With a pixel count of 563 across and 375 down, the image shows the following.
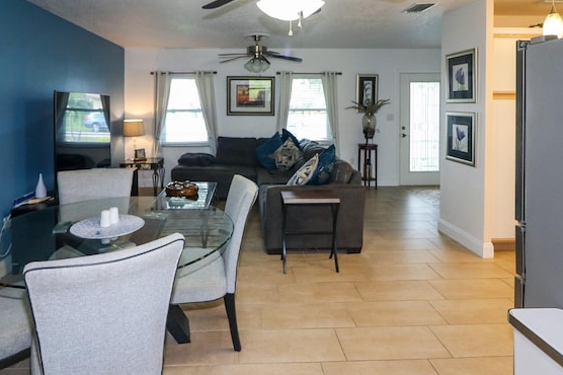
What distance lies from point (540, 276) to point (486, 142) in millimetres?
3160

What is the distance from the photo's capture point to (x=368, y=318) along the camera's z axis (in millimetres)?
3347

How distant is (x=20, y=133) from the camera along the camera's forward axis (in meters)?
4.73

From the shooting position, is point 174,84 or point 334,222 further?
point 174,84

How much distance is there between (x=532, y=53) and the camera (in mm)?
1746

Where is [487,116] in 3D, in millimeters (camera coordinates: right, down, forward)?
(1906, -660, 4627)

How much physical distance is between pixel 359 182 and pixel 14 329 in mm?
3438

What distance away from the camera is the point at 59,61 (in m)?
5.58

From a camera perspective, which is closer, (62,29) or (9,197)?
(9,197)

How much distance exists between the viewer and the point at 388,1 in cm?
489

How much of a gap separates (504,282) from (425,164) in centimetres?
542

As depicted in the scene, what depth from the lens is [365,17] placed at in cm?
576

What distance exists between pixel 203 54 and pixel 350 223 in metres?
5.01

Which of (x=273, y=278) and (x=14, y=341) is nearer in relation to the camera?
(x=14, y=341)

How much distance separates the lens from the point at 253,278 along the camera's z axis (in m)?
4.17

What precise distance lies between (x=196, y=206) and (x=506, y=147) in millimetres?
3085

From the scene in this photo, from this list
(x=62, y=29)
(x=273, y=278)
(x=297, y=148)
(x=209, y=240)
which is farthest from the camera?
(x=297, y=148)

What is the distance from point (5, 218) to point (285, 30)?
13.0 feet

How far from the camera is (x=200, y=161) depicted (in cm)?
797

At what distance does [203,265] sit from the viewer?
2.82m

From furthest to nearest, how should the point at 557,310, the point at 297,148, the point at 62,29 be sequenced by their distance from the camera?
the point at 297,148 → the point at 62,29 → the point at 557,310

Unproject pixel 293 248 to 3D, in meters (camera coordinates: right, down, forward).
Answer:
(0.11, 0.59, 4.91)

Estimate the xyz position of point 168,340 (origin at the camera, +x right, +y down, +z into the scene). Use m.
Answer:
(-0.68, 0.91, 3.06)
